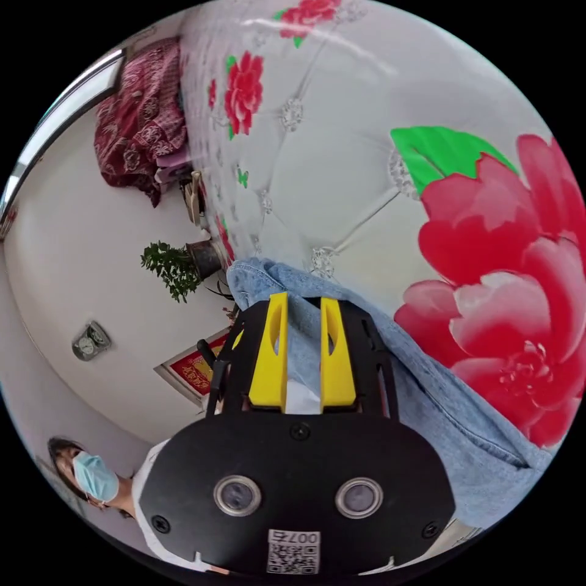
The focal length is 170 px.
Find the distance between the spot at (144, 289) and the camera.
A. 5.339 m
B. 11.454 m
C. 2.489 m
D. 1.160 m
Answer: D
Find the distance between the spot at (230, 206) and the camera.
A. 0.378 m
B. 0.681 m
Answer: A
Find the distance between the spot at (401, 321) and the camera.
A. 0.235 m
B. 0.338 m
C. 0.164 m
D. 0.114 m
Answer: D
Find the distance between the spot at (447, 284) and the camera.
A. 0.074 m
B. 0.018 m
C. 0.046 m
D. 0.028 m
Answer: A
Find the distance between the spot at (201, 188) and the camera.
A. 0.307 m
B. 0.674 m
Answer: B
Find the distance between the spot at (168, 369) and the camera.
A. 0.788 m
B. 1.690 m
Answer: B
